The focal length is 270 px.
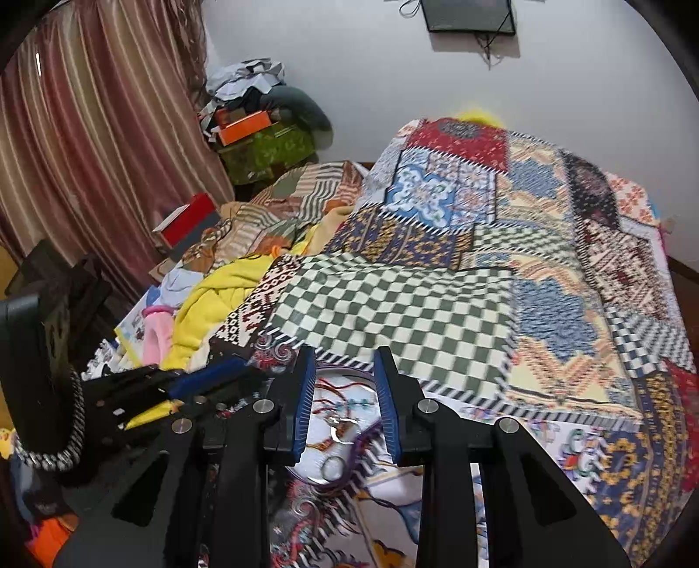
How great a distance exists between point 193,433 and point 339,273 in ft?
0.877

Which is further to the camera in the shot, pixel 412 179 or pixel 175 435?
pixel 412 179

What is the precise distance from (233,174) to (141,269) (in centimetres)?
82.9

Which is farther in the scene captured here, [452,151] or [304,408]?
[452,151]

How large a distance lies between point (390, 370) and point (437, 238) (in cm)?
37.8

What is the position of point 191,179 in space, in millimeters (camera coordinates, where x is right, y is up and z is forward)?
(-945, 694, 1425)

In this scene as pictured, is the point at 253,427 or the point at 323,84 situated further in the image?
the point at 323,84

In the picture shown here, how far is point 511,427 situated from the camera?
0.062 metres

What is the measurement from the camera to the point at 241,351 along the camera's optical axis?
11.01 inches

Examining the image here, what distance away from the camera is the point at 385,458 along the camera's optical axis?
185mm

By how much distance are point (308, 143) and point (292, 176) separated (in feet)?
2.153

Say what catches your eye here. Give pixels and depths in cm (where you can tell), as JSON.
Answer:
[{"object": "curtain", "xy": [88, 153]}, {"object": "ring", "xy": [332, 468]}, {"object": "red thread bracelet", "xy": [344, 390]}, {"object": "red box", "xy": [188, 225], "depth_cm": 98.5}]

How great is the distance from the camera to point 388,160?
1.810 ft

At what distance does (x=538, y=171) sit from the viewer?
16.89 inches

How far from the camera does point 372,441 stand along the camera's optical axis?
0.195 metres

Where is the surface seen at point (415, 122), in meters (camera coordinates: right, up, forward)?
(0.207, 0.460, 0.625)

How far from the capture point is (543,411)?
0.496 feet

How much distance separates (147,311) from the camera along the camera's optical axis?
0.551 m
